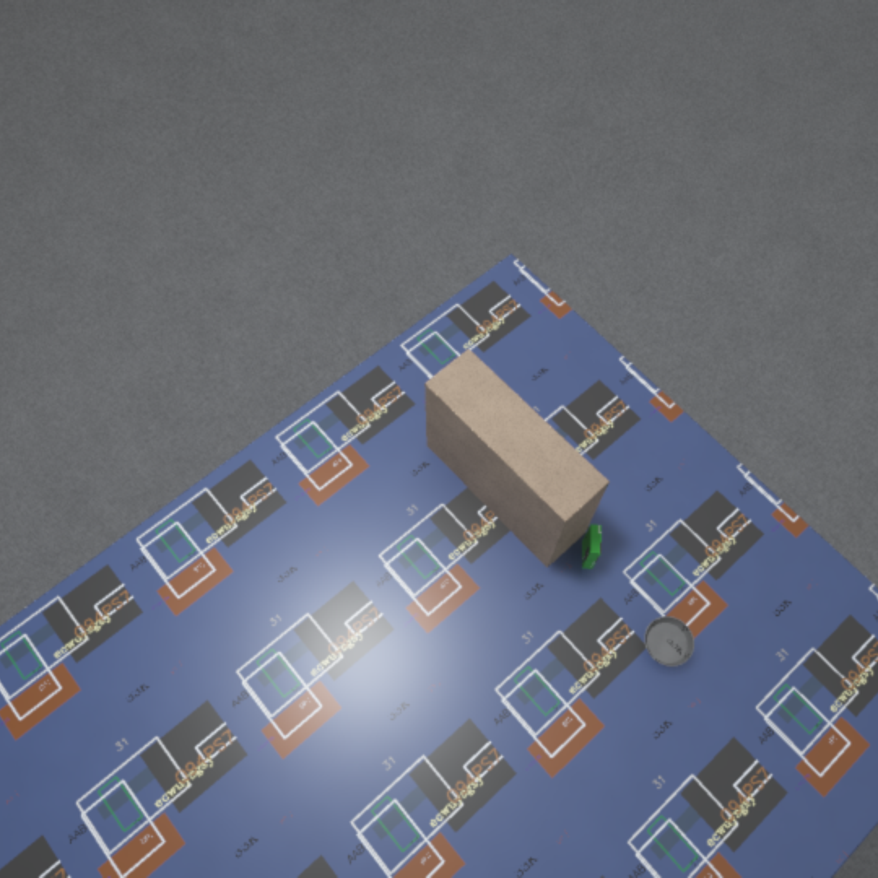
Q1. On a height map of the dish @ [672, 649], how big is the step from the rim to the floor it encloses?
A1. 1 cm.

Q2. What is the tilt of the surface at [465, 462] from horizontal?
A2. 90°.

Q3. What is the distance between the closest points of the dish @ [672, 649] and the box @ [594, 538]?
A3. 9 cm.

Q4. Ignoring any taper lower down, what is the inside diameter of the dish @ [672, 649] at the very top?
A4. 6 cm.

